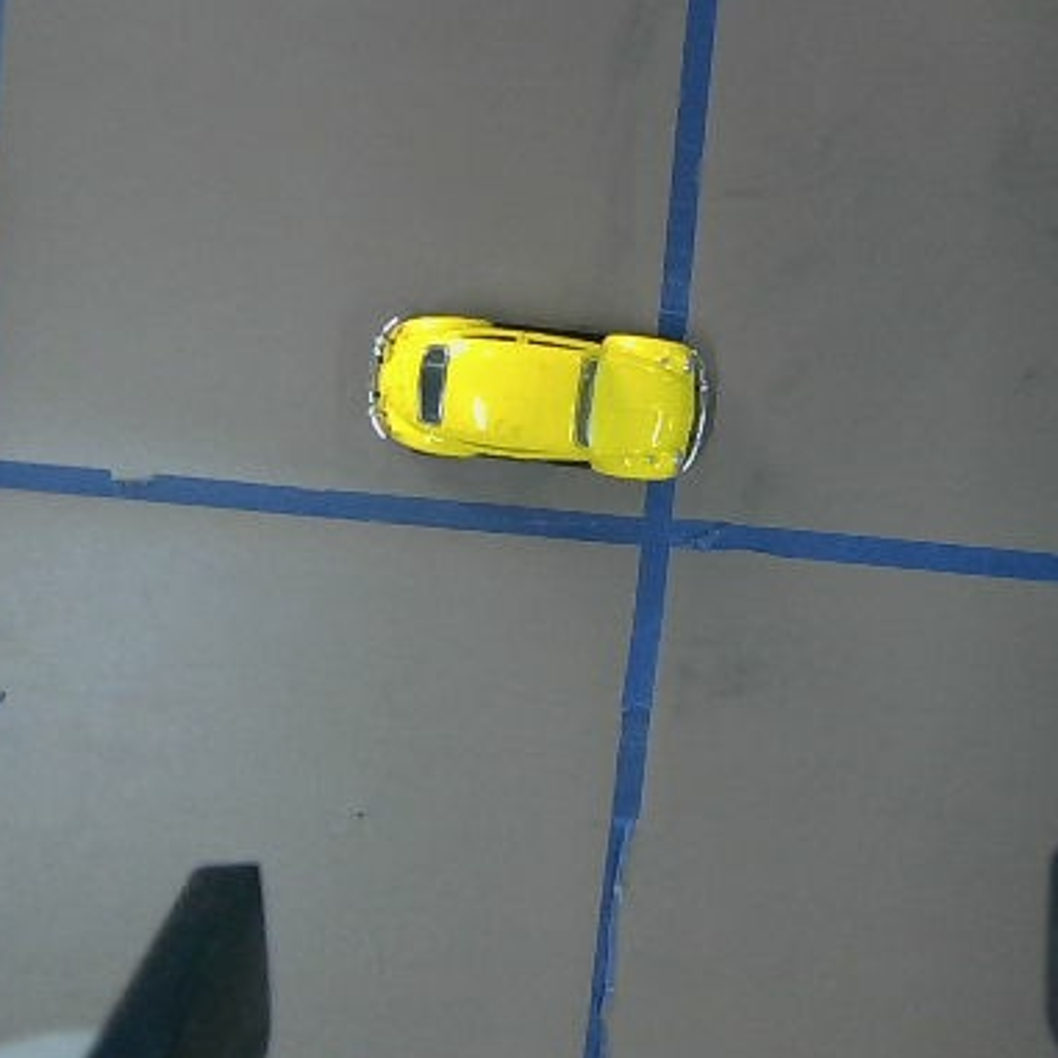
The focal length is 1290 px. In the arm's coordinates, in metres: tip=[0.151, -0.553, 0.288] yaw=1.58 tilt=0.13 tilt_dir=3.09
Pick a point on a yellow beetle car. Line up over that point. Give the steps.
Yellow beetle car: at (456, 384)
Going straight down, the gripper lands at: (586, 596)
Gap right in the picture ≈ -0.040 m
Gap up in the picture ≈ 0.073 m
Picture right, in the arm's axes = (cos(yaw), sin(yaw)) = (cos(1.58), sin(1.58)) = (-0.009, 1.000)
Picture up, in the arm's axes = (-sin(yaw), cos(yaw)) = (-1.000, -0.009)
Move = gap right * picture right + gap up * picture up = -0.040 * (-0.009, 1.000) + 0.073 * (-1.000, -0.009) = (-0.073, -0.041) m
New position = tip + move = (0.151, -0.553) + (-0.073, -0.041) = (0.078, -0.594) m
Length of the move = sqrt((-0.073)^2 + (-0.041)^2) = 0.084 m
Lined up before the move (within 0.02 m)? 0.084 >= 0.02, so no
